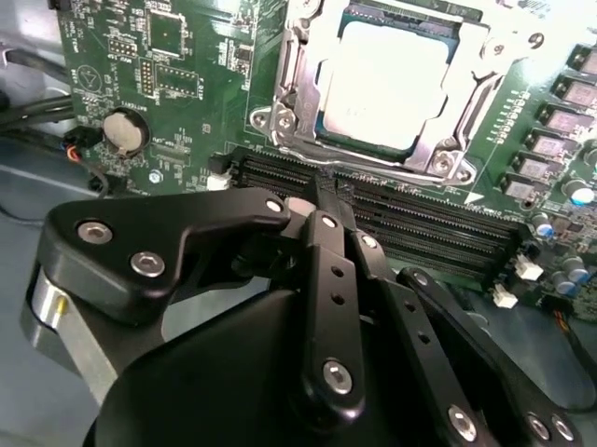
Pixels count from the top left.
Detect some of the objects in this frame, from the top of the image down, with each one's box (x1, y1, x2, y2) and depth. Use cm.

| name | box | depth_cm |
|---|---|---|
| green motherboard | [59, 0, 597, 319] | 16.1 |
| silver CPU processor | [250, 0, 543, 185] | 14.1 |
| black cable | [6, 48, 69, 84] | 19.0 |
| black cable | [0, 95, 73, 124] | 20.1 |
| black cable | [0, 107, 76, 132] | 19.8 |
| black cable | [0, 129, 64, 158] | 21.9 |
| black cable | [76, 160, 110, 199] | 18.6 |
| black cable | [0, 205, 44, 227] | 17.6 |

